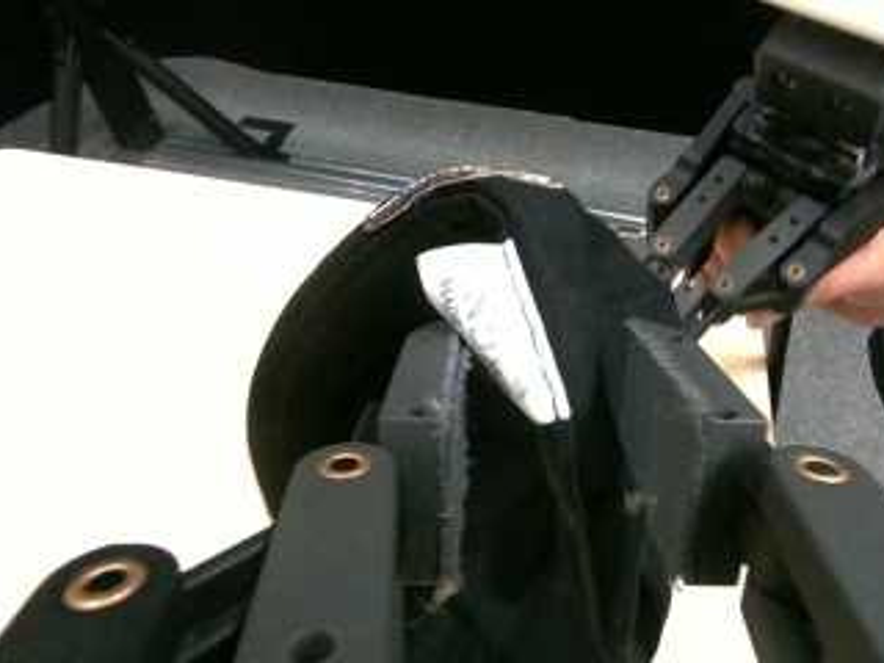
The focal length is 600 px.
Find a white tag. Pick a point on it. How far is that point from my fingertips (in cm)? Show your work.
Where the fingertips would meet: pixel (543, 371), depth: about 11.4 cm
White tag: pixel (473, 280), depth: about 9.5 cm
Ahead = object depth - fingertip depth = 9.5 - 11.4 = -1.9 cm
Right of the fingertips: about -1.2 cm
Down from the fingertips: about -1.6 cm
Distance = sqrt(ahead^2 + right^2 + down^2) = sqrt((-1.9)^2 + (-1.2)^2 + (-1.6)^2) = 2.8 cm
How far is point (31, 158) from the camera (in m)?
0.468
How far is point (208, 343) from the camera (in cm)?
37.1
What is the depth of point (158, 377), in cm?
35.5
